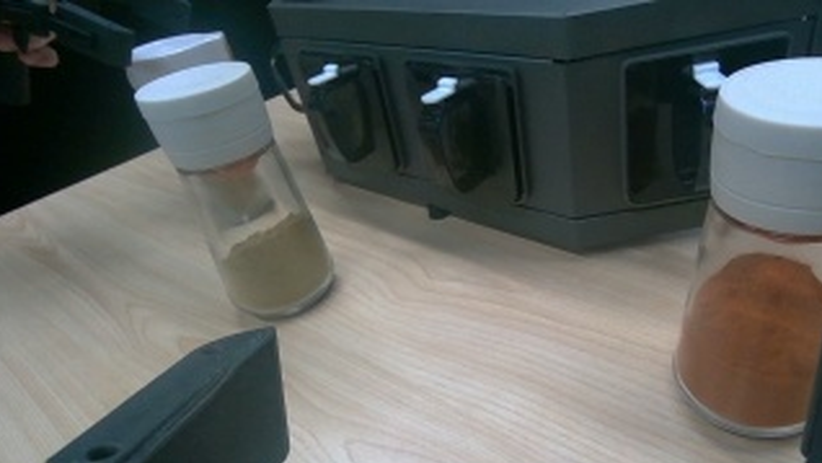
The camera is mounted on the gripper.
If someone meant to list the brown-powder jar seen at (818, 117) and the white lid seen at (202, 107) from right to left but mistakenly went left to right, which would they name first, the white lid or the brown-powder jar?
the white lid
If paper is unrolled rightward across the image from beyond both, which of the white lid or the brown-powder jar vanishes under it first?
the white lid
